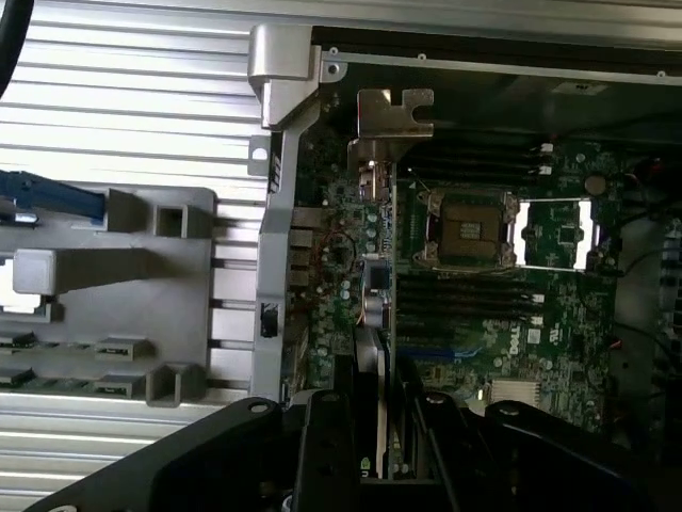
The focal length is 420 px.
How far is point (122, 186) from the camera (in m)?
0.405
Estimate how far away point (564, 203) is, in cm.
38.4
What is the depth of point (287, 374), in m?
0.275
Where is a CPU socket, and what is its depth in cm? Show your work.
Location: (467, 232)
Opposite edges: (426, 228), (512, 233)
Size in the image = √((512 - 426)² + (233 - 228)²) = 86 px
Physical size ≈ 7.8 cm
Depth = focal length · physical size / size in the image = 420 · 7.8 / 86 = 38.1 cm
